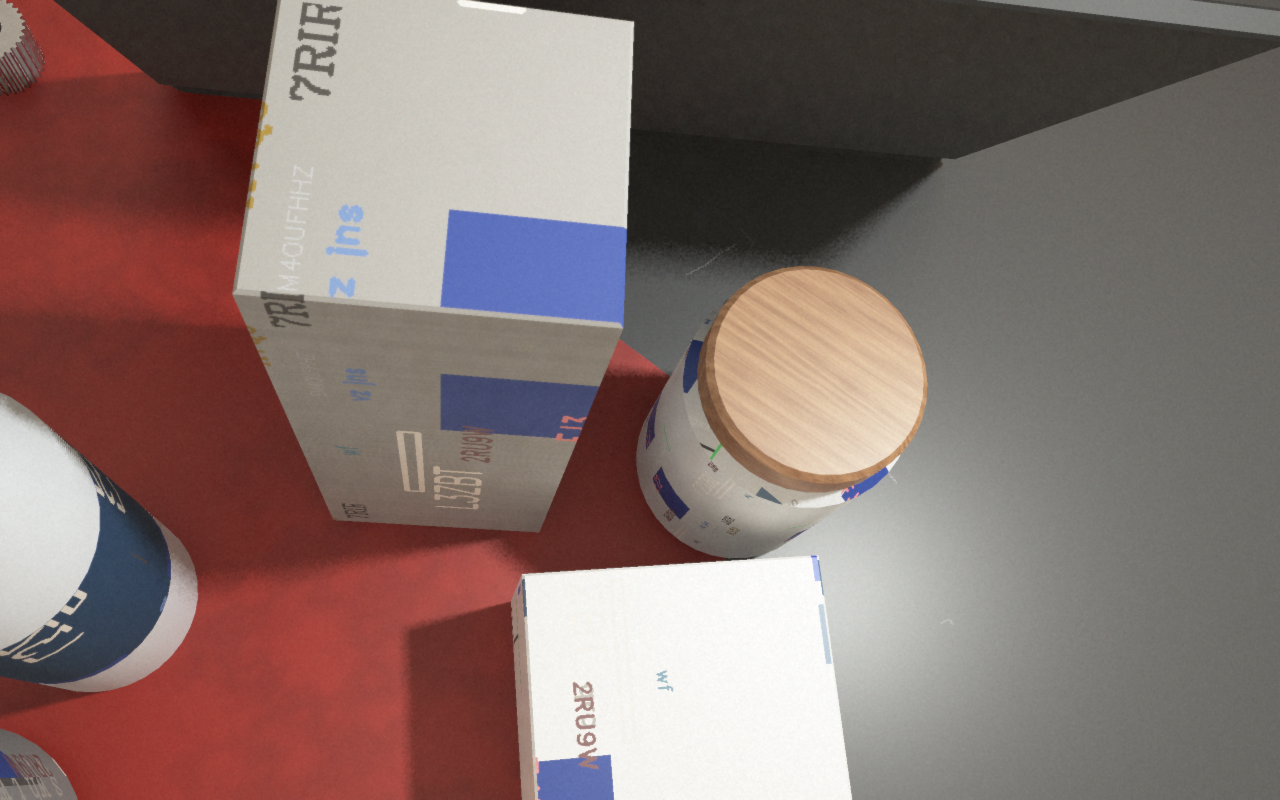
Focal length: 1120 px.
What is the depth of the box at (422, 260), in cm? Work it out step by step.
True size: about 7.2 cm
Edges: (239, 250), (624, 273)
Size in the image = sqrt((624 - 239)^2 + (273 - 250)^2) = 386 px
Depth = focal length * true size / size in the image = 1120 * 7.2 / 386 = 20.9 cm
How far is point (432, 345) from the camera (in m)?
0.226
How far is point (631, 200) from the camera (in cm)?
45.2
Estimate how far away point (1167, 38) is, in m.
0.283
